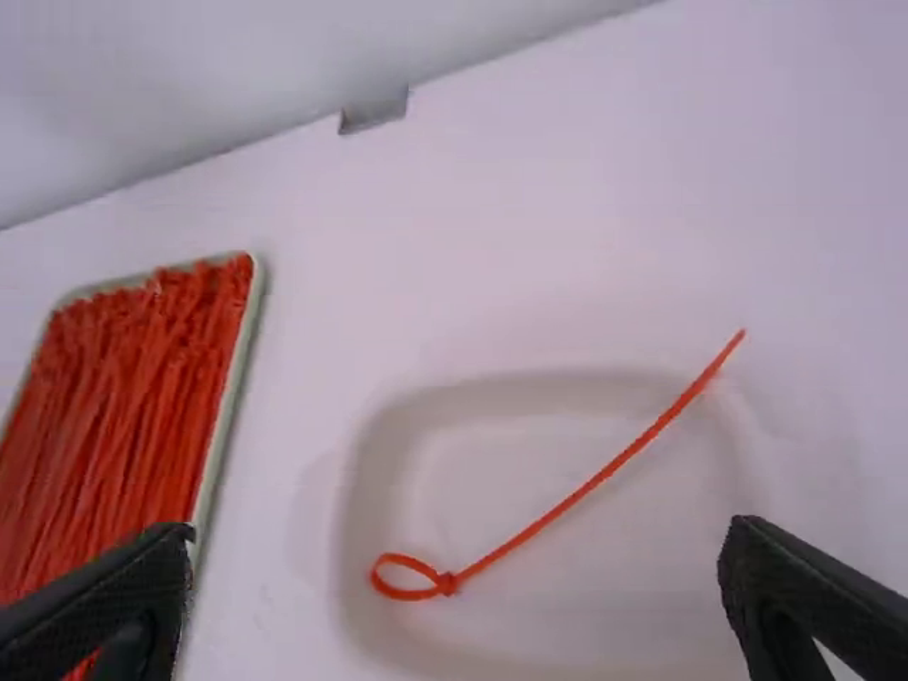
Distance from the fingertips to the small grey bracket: 0.442 metres.
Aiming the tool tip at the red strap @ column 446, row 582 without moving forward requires 0.006 metres left and 0.145 metres down.
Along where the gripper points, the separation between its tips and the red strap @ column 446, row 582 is 0.120 metres.
